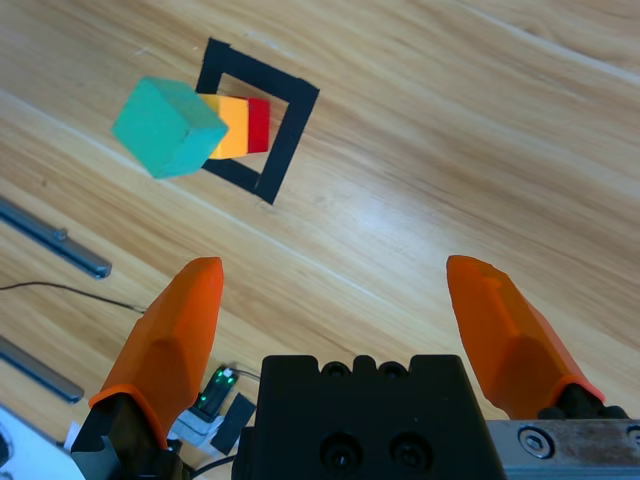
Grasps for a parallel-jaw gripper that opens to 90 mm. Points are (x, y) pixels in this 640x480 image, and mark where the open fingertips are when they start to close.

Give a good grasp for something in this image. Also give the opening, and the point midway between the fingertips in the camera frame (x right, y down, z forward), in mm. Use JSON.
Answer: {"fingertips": [[185, 61], [194, 190]], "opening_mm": 77, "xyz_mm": [-80, -74, 242]}

